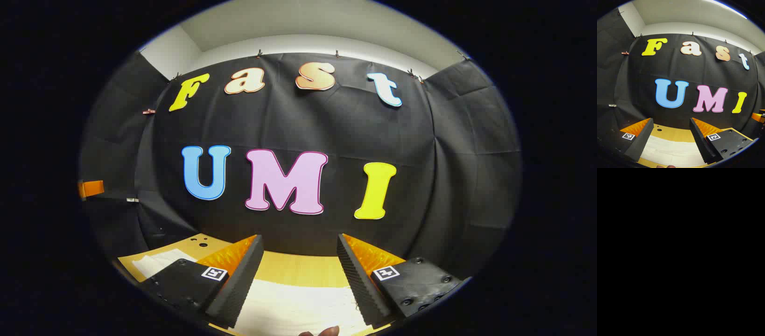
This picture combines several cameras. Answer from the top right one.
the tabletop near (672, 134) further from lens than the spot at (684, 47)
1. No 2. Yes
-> 1
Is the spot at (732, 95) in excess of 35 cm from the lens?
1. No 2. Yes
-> 2
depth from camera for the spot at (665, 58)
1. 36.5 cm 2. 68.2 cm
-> 2
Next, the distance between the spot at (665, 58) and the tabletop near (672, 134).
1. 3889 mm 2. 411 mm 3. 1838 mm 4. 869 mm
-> 4
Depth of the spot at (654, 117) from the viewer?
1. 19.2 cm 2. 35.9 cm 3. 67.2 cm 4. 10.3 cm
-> 3
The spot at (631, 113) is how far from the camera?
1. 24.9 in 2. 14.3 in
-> 1
